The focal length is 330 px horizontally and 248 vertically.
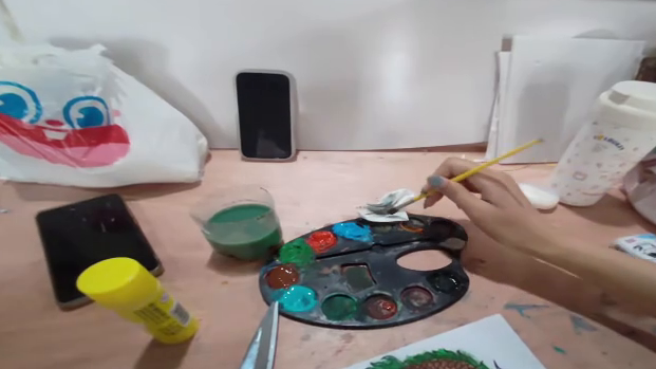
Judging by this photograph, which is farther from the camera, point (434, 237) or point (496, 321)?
point (434, 237)

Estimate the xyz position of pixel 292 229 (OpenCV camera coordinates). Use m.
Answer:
(-0.036, 0.066, 0.375)

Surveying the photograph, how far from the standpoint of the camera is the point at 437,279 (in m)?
0.30

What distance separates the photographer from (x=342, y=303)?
28.2 centimetres

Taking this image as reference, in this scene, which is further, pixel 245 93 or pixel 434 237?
pixel 245 93

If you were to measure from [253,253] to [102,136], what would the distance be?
0.23 metres

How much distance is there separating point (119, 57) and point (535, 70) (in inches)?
21.52

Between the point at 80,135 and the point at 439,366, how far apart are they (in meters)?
0.44

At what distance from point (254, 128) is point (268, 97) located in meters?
0.06

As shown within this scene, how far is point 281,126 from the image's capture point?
481 millimetres

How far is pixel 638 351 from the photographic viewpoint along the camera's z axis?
0.23 meters

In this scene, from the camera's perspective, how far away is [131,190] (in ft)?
1.50

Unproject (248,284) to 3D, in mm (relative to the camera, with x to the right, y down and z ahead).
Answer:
(-70, 121, 311)

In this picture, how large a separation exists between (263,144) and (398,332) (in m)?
0.36

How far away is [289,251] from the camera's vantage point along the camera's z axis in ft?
1.11

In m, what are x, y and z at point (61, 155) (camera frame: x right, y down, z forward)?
(-0.273, -0.038, 0.397)

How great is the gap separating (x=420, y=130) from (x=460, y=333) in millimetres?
372

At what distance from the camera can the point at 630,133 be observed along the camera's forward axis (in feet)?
0.98

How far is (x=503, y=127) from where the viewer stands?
470 millimetres

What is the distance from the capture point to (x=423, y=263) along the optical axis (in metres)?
0.32

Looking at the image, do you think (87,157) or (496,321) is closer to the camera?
(496,321)

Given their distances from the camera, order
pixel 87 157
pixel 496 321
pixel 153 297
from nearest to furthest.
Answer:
1. pixel 153 297
2. pixel 496 321
3. pixel 87 157

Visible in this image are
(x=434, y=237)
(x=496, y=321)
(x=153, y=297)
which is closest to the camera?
(x=153, y=297)
